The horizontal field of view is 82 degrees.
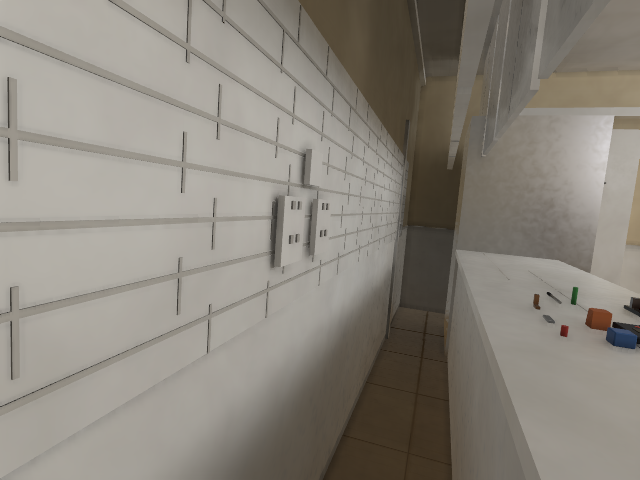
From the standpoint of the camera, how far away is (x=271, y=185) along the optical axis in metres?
0.79

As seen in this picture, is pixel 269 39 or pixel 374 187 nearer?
pixel 269 39

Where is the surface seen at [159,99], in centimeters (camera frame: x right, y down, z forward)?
(-20.4, -17.9, 46.5)

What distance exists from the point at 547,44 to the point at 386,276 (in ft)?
6.79

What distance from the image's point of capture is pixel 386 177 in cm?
233.5

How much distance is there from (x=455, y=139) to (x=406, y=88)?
1023mm

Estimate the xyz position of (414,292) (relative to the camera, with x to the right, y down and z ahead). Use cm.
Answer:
(113.3, 62.9, 438.1)

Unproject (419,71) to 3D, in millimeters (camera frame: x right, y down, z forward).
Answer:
(1023, -1732, 3757)

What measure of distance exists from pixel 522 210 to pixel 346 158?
2.04m

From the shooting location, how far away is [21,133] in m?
0.32

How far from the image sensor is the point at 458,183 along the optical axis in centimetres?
414.1

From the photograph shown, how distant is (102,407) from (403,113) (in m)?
2.94

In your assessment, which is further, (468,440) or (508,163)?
(508,163)

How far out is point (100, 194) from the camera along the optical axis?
40.1 centimetres

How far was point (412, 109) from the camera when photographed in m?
3.57

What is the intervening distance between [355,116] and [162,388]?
118.4cm

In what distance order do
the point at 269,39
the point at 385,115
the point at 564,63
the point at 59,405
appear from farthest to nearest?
1. the point at 564,63
2. the point at 385,115
3. the point at 269,39
4. the point at 59,405

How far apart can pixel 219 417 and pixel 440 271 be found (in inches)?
153.62

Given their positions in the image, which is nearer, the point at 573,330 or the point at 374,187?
the point at 573,330

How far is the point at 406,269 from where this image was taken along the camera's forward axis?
4.39 meters

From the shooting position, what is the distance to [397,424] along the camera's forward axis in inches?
79.87

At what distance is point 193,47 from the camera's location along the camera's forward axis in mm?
513

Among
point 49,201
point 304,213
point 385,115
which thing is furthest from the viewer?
point 385,115
